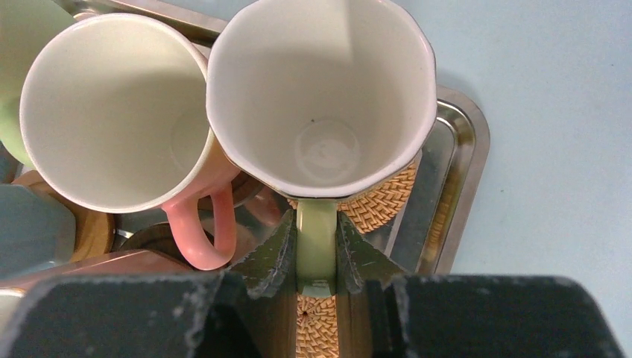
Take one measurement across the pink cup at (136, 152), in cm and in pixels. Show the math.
Real span ≈ 7.5 cm
Edge pixels: (105, 211), (193, 46)
Span in the image = √((193 - 105)² + (211 - 46)²) = 187 px
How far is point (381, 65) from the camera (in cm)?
12.7
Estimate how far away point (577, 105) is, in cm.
23.2
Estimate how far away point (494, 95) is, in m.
0.234
